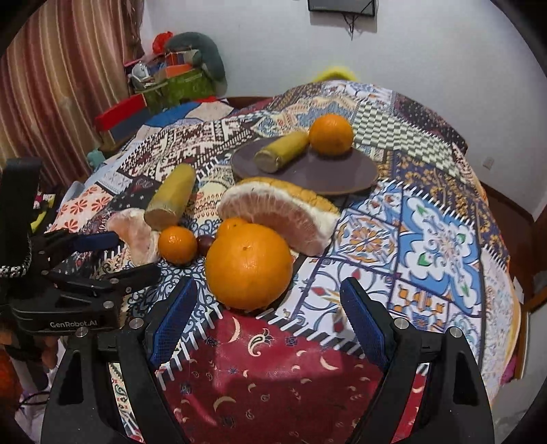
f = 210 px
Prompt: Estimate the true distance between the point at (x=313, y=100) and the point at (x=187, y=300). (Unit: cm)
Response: Somewhere around 52.1 cm.

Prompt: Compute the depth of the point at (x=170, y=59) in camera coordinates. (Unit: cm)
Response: It's 110.5 cm away.

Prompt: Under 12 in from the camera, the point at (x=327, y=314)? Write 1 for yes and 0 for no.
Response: 1

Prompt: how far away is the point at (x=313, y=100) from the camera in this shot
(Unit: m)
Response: Its depth is about 0.450 m.

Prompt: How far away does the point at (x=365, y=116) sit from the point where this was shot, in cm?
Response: 38.9 cm, roughly.

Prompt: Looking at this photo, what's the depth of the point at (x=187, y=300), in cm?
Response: Estimated at 9.7 cm.

